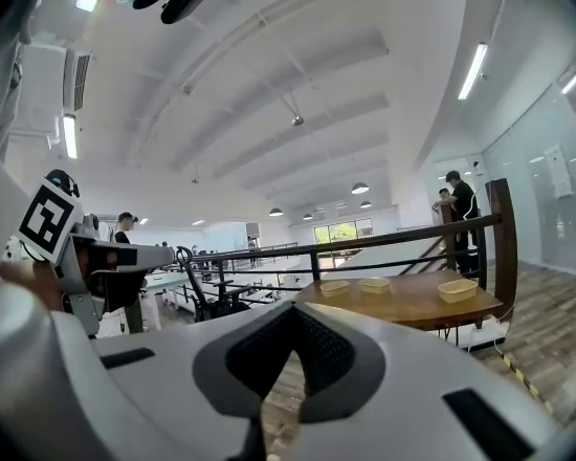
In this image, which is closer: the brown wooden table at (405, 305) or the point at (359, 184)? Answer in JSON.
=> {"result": "brown wooden table at (405, 305)"}
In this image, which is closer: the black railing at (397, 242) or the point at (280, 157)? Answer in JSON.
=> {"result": "black railing at (397, 242)"}
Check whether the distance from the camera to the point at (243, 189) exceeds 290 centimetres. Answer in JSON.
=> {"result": true}
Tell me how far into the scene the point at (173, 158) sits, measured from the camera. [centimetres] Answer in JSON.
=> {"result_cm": 376.4}
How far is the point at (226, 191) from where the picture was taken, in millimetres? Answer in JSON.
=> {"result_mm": 5934}
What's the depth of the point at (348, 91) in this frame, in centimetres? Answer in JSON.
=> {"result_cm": 242.4}
